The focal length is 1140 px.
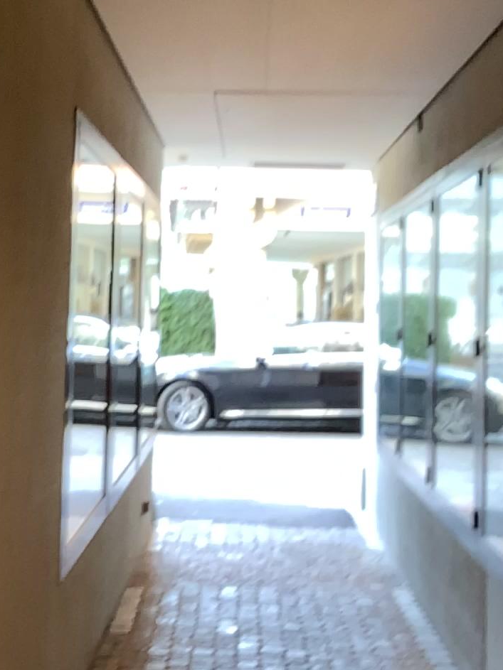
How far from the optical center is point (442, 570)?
5.00 meters

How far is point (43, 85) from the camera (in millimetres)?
3299

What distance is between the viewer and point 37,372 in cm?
340

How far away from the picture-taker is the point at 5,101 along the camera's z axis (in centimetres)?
279

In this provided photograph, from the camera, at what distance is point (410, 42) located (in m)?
4.64

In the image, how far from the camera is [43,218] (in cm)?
340

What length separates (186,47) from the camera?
16.1ft

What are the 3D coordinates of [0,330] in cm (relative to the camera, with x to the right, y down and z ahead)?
(-63, -1, 287)

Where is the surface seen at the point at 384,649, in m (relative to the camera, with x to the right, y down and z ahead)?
(0.56, 1.34, 5.03)

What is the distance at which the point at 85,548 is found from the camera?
4696 millimetres

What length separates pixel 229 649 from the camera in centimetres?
487
